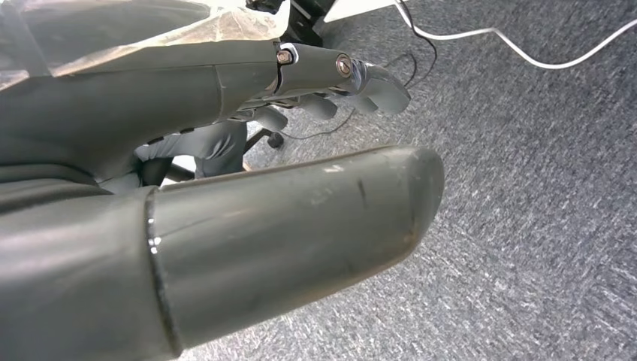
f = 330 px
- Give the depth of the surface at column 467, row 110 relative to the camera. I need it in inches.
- Roughly 28.9 in.
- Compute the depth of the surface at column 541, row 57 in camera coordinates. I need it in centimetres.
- About 65.9 cm from the camera.
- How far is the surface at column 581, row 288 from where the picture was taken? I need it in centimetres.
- About 48.8 cm from the camera.
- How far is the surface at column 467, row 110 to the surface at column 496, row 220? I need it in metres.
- Straight line: 0.266 m.
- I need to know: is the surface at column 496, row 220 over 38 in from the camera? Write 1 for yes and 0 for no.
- 0
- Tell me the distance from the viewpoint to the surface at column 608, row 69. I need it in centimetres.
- Approximately 56.9 cm.
